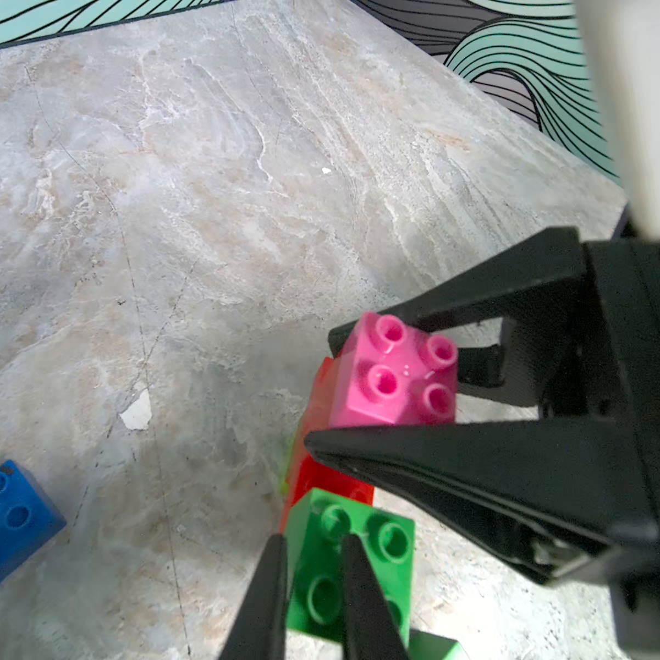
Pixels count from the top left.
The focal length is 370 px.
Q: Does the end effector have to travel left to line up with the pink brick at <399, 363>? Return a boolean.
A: False
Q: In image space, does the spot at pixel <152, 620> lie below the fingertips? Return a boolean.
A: True
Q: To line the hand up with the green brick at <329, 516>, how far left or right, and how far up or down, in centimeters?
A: right by 0.5, then up by 0.7
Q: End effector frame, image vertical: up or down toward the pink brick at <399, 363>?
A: up
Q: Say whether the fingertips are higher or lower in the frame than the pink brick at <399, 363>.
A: Lower
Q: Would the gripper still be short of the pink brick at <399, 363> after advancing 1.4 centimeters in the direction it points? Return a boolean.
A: True
